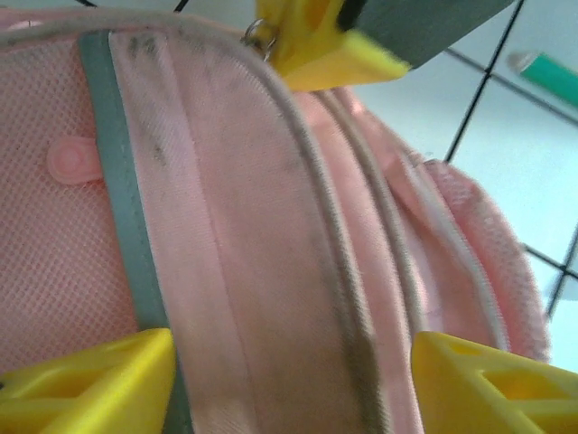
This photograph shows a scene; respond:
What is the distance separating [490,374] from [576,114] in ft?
0.860

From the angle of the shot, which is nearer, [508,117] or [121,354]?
[121,354]

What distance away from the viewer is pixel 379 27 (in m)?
0.082

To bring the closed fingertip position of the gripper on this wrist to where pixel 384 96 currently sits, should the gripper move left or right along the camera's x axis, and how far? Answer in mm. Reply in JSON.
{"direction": "right", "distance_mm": 63}

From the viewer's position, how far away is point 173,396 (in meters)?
0.088

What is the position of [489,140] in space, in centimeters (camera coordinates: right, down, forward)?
(13.5, -5.3, 23.8)

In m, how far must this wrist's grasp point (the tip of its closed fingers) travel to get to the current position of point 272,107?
0.064

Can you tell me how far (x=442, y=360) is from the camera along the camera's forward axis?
0.075m

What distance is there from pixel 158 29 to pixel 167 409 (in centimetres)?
9.8

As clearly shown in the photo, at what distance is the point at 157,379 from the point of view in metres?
0.078

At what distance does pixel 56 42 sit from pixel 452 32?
10.8 centimetres

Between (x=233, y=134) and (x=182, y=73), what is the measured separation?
0.071 ft

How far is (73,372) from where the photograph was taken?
0.230 feet

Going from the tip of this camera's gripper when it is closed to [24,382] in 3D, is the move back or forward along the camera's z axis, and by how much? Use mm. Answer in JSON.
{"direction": "back", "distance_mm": 28}

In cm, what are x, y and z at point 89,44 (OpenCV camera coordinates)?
(-5.4, -4.8, 9.7)

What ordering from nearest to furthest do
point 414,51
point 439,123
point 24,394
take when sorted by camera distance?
point 24,394 < point 414,51 < point 439,123

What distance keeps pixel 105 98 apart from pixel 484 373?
0.367 ft

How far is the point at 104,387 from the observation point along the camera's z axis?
0.063 metres

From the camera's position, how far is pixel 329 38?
0.086m

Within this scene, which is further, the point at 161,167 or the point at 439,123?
the point at 439,123

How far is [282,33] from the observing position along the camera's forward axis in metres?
0.101

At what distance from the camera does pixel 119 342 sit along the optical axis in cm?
8.2

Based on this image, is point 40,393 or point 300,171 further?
point 300,171

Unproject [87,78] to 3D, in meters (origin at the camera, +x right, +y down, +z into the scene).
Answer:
(-0.055, -0.039, 0.097)

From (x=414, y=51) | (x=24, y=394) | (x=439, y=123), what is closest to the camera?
(x=24, y=394)

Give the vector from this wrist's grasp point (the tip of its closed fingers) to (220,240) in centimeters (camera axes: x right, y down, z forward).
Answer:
(-2.0, -2.8, 0.7)

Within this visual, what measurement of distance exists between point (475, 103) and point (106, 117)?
0.235m
